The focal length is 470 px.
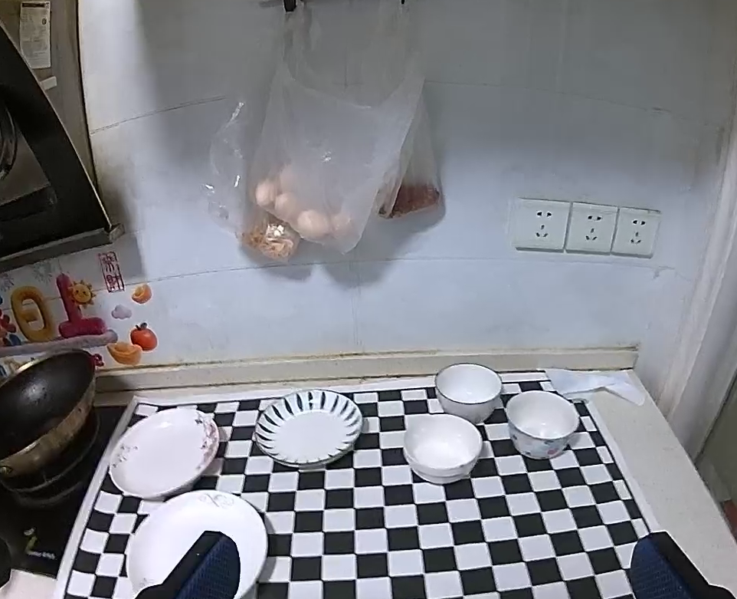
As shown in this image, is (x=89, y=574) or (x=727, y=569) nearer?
(x=727, y=569)

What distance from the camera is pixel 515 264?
74.9cm

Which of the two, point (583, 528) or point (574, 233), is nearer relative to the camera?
point (583, 528)

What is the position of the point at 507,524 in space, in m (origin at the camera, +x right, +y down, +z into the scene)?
(0.176, 0.285, 0.536)

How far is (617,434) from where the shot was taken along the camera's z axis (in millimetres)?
664

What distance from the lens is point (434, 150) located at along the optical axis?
0.669 meters

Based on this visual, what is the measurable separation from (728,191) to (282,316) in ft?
2.490

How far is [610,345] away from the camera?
814 mm

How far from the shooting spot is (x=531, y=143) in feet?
2.146

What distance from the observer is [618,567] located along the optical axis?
0.451 metres

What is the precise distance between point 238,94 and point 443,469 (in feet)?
1.975

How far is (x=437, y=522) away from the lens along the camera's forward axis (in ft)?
1.805

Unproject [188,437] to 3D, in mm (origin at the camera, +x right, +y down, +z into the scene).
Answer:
(-309, 217, 734)

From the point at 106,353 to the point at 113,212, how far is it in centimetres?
29.6

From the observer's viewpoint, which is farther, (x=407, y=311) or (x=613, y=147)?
(x=407, y=311)

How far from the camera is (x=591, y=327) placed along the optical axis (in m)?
0.797

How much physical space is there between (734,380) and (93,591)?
1034 mm

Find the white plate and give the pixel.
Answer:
(180, 544)
